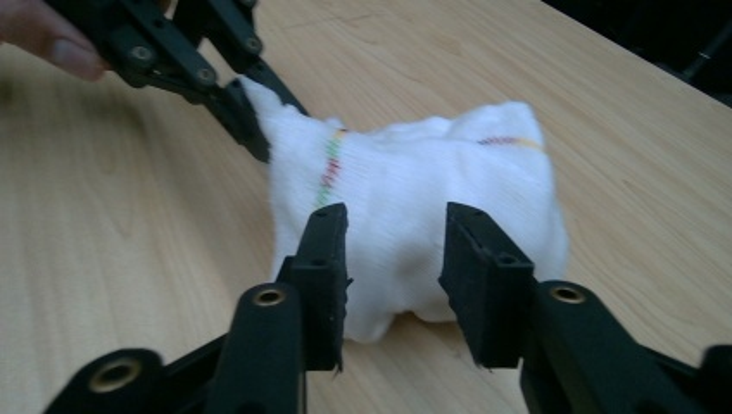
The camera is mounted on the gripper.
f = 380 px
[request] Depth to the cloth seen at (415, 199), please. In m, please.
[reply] Somewhere near 0.127 metres.
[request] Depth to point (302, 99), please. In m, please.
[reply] Somewhere near 0.275 metres.
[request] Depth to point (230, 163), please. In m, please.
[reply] Somewhere near 0.229 metres.
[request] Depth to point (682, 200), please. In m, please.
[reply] Somewhere near 0.255 metres.
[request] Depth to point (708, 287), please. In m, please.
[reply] Somewhere near 0.212 metres.
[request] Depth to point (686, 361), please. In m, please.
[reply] Somewhere near 0.183 metres.
